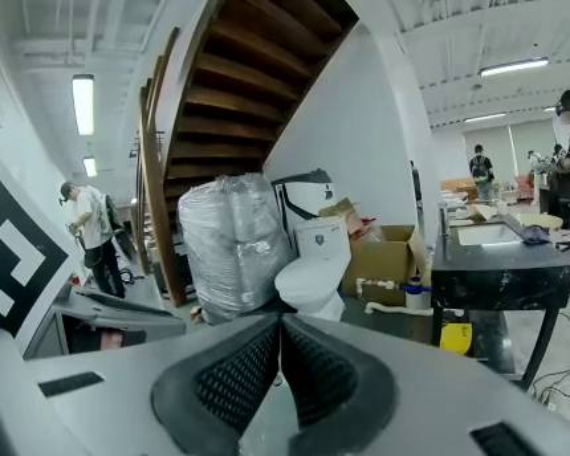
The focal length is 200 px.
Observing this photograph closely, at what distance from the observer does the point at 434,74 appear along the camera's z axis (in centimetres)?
279.6

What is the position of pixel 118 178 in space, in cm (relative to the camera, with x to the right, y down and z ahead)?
(-444.4, -128.5, 430.3)

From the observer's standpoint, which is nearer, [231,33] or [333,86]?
[231,33]

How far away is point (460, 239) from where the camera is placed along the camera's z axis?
860 mm

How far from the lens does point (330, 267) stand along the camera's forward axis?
127.4cm

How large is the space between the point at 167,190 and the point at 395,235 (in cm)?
247.0

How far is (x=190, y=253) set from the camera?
1487 mm

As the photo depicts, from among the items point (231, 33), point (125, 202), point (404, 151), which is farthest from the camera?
point (125, 202)

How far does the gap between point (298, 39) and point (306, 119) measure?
907 mm

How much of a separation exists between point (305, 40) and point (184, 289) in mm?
2947

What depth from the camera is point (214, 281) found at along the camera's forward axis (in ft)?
4.516

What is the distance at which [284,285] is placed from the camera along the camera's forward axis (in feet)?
3.914

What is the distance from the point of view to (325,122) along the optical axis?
2.083 m

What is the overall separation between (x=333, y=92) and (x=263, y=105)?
0.810 metres

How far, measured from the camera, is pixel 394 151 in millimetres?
1740

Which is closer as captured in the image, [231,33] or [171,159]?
[231,33]

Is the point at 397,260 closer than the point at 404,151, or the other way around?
the point at 397,260

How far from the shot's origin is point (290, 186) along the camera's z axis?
1.856 metres

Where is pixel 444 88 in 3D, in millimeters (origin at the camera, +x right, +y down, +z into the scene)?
(3571, -3014, 3177)

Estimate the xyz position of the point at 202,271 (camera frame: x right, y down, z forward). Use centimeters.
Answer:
(-61.8, 32.9, 142.5)

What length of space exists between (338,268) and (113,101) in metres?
3.613

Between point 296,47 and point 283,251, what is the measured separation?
6.667 ft

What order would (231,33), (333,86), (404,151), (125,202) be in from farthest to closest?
(125,202) > (333,86) > (404,151) > (231,33)
